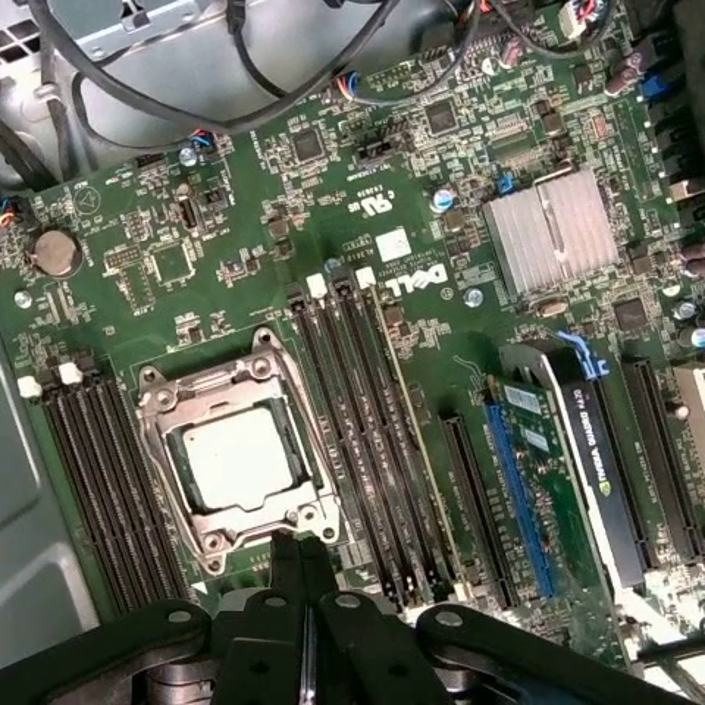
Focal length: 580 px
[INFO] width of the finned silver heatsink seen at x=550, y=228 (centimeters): 4.6
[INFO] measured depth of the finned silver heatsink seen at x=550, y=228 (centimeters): 24.6
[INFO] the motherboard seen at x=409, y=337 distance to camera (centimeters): 26.4
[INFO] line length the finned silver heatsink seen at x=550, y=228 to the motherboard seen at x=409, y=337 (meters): 0.075
